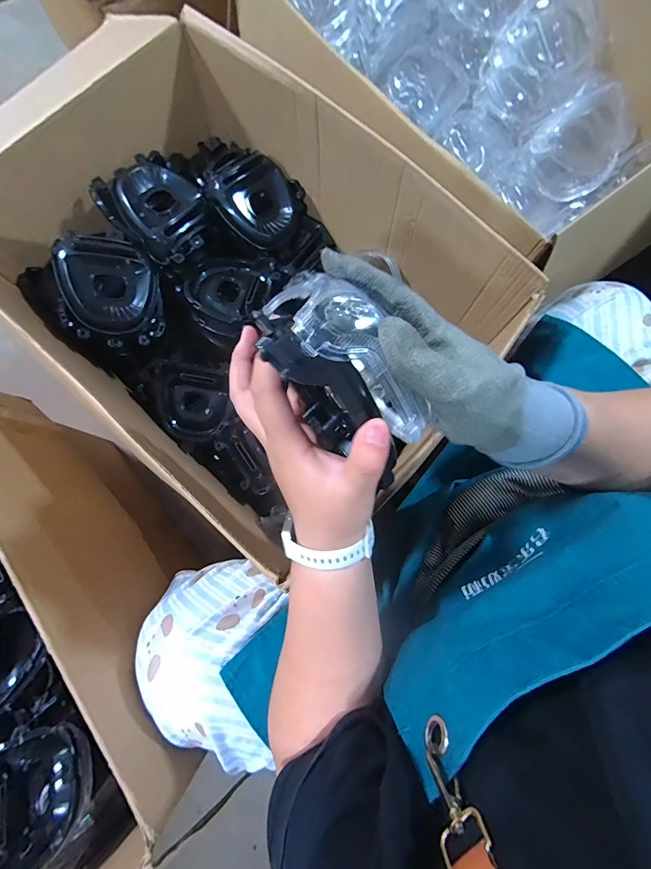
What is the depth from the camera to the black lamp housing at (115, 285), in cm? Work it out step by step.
Edges: (58, 291), (161, 291)
Real span parallel to the image plane ≈ 15.8 cm
Apparent span = 161 − 58 = 103 px
Focal length ≈ 370 px
Distance = focal length × real span / apparent span = 370 × 15.8 / 103 = 56.8 cm
